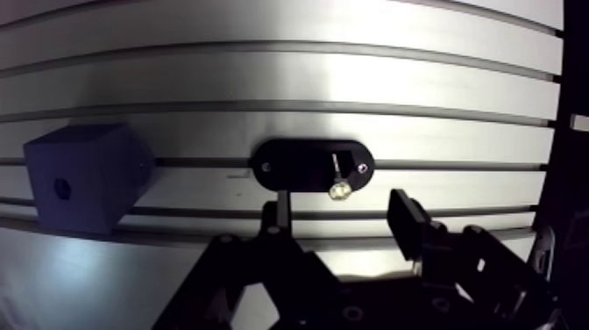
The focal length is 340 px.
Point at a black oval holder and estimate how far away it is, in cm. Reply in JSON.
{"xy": [298, 165], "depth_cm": 27.7}
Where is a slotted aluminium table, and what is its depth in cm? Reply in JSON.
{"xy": [262, 78], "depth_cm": 26.8}
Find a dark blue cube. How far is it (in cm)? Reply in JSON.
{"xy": [82, 175], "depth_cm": 22.1}
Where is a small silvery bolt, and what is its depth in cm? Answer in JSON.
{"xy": [339, 191], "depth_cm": 24.6}
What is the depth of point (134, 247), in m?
0.31
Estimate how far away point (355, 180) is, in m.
0.28
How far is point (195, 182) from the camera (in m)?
0.30
